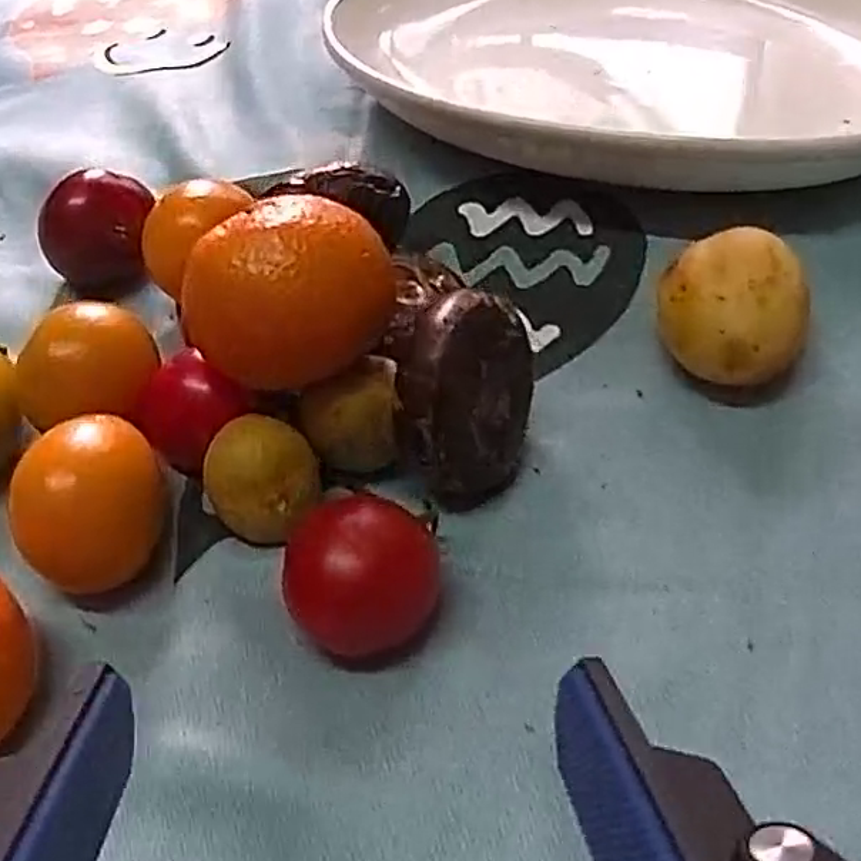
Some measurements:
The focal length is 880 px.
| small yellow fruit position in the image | [731, 307] |
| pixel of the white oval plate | [643, 60] |
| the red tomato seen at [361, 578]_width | 3.0 centimeters |
